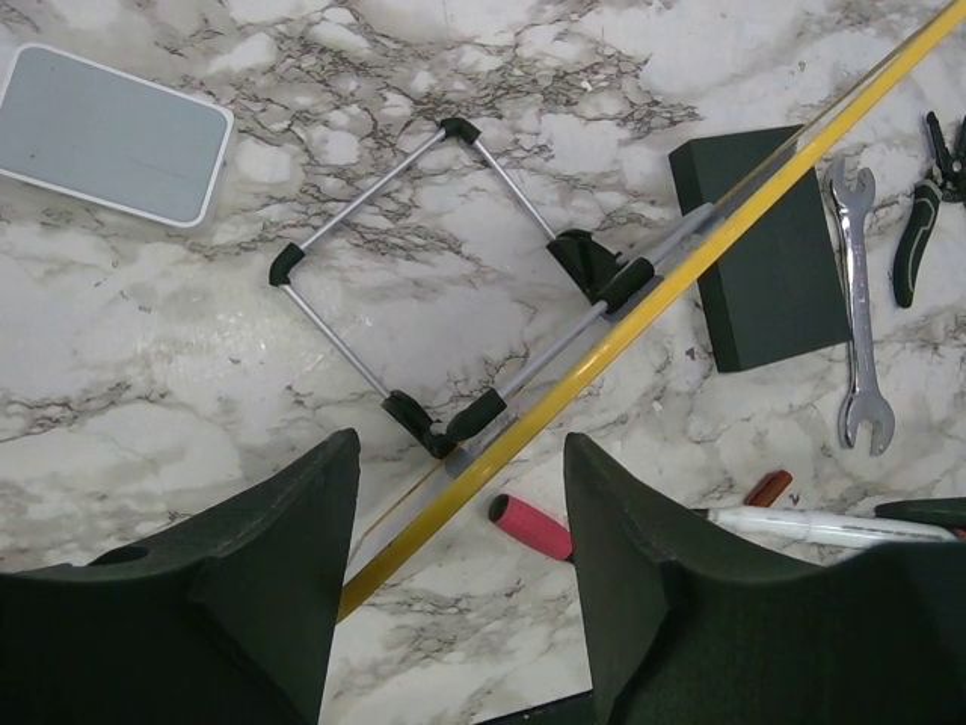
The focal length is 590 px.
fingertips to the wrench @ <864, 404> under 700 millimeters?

Yes

